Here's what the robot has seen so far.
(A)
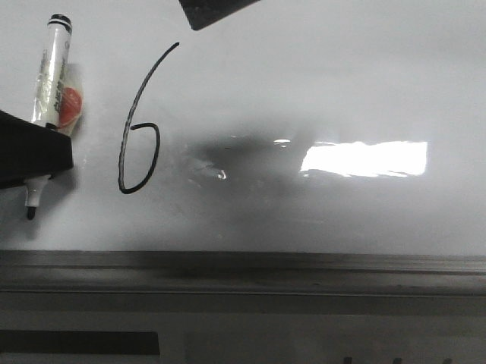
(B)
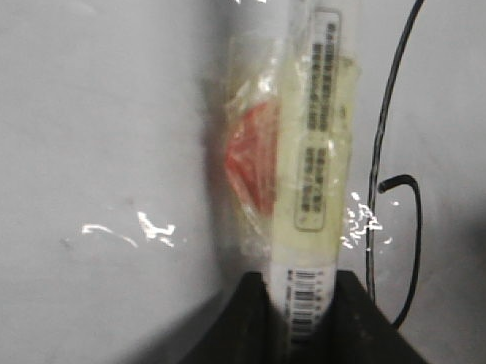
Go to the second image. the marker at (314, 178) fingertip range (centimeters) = 3.5
